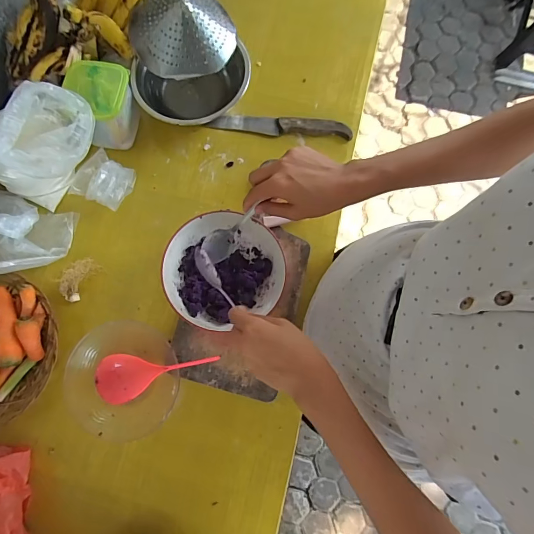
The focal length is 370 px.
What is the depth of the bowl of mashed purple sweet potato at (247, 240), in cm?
54.8
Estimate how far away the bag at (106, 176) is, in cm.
60.2
